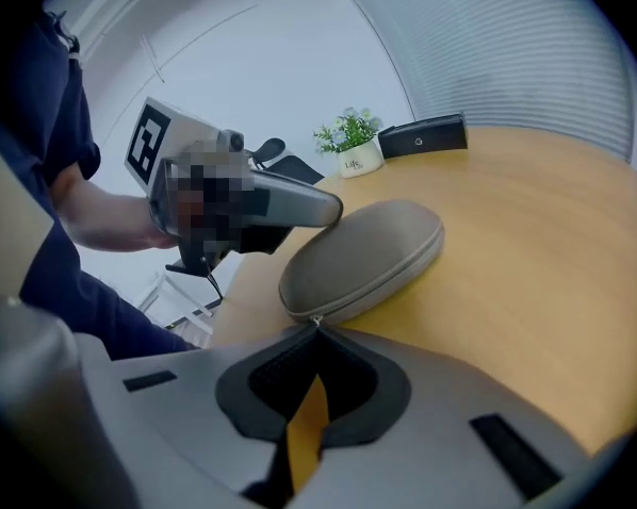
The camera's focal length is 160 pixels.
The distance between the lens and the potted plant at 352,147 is 0.37 m.
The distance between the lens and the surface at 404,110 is 0.78 m.
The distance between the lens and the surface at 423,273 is 0.13 m.
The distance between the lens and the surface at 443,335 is 0.09 m.
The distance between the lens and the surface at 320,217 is 0.12 m.
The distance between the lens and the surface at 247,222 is 0.11 m.
